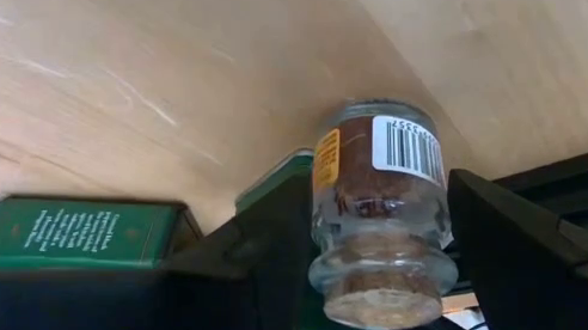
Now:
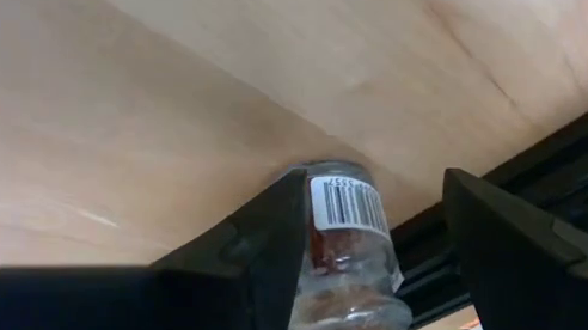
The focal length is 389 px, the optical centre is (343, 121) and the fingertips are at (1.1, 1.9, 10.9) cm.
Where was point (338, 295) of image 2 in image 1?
[384, 239]
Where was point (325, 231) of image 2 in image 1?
[381, 171]
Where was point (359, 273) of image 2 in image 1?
[408, 221]
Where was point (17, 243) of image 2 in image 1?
[80, 118]
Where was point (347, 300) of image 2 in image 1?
[393, 245]
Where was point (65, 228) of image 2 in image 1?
[128, 115]
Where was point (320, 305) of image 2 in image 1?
[363, 245]
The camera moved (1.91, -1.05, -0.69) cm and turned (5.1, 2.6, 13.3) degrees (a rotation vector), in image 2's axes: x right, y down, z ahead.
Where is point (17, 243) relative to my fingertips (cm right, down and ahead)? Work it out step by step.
In image 1: (80, 118)
Lens distortion: small
Without the rotation = (80, 118) rotated by (-5.1, -2.6, -13.3) degrees = (61, 218)
Disparity in x = 61 - 17 = 44 px
Pixels from centre = 61 - 343 = -282 px
Depth = (focal length · move right - pixels from centre · move ahead) / disparity = (389 · 1.91 - (-282) · (-0.69)) / 44 = (742.99 - 194.58) / 44 = 548.41 / 44 = 12.5 cm
Right of the camera = (x - centre x) · depth / focal length = (17 - 343) · 12.5 / 389 = -10.5 cm
Down from the camera = (y - centre y) · depth / focal length = (243 - 121) · 12.5 / 389 = 3.9 cm
From the fingertips = (right, down, depth) - fingertips = (-10.5, 3.9, 12.5) - (1.1, 1.9, 10.9) = (-11.6, 2.0, 1.6) cm
Would closing now pinch that exact spot? no
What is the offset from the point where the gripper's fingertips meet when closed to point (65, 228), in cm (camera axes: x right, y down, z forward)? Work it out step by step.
In image 1: (128, 115)
Lens distortion: small
Without the rotation = (128, 115) rotated by (-5.1, -2.6, -13.3) degrees = (111, 203)
Disparity in x = 111 - 65 = 46 px
Pixels from centre = 111 - 343 = -232 px
Depth = (focal length · move right - pixels from centre · move ahead) / disparity = (389 · 1.91 - (-232) · (-0.69)) / 46 = (742.99 - 160.08) / 46 = 582.91 / 46 = 12.7 cm
Right of the camera ≈ -9.2 cm
Down from the camera ≈ 3.6 cm
From the fingertips = (right, down, depth) - fingertips = (-9.2, 3.6, 12.7) - (1.1, 1.9, 10.9) = (-10.3, 1.7, 1.8) cm
Would closing now pinch that exact spot? no
